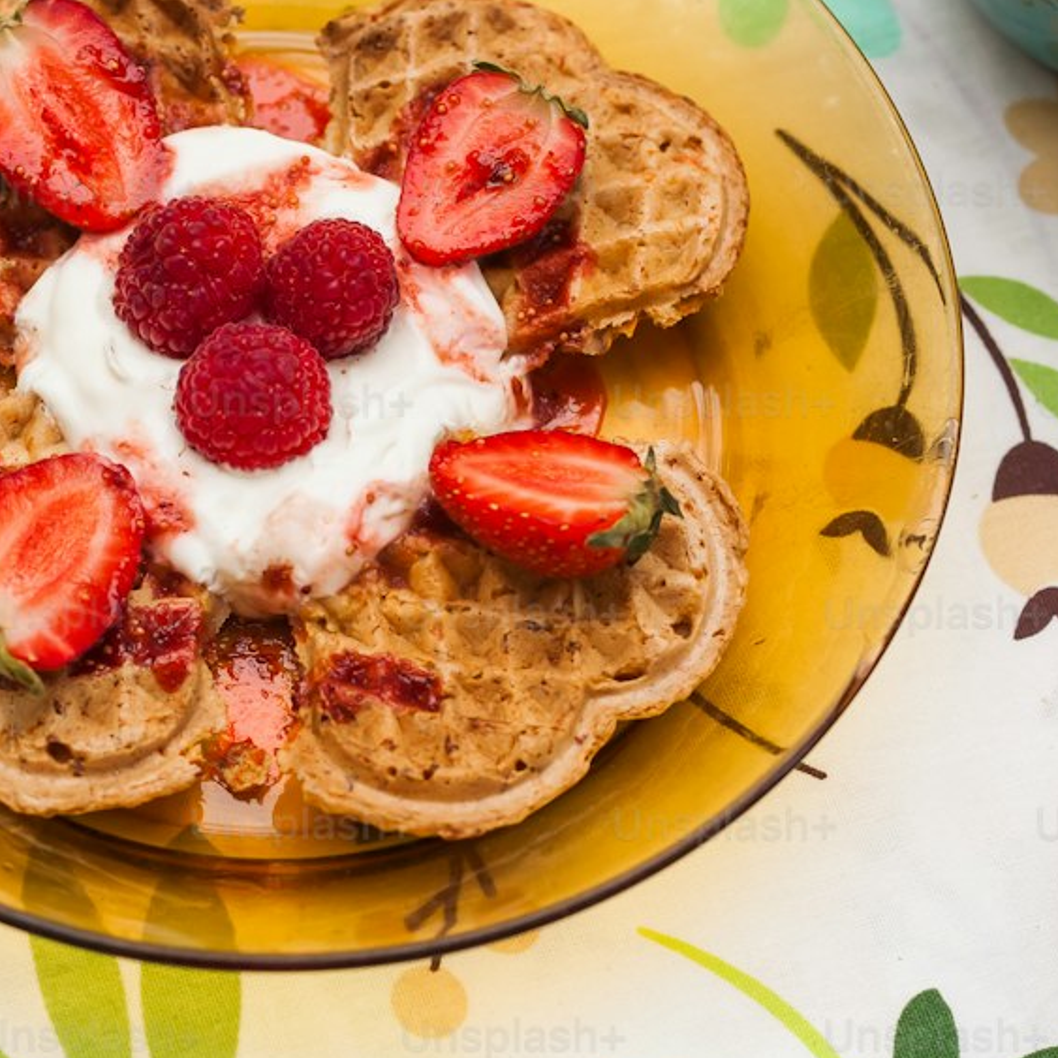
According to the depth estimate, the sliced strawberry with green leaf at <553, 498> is 23 inches from the camera.
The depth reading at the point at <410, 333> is 23 inches.
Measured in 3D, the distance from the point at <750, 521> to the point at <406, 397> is 2 inches.
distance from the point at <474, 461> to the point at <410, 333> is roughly 1 inch
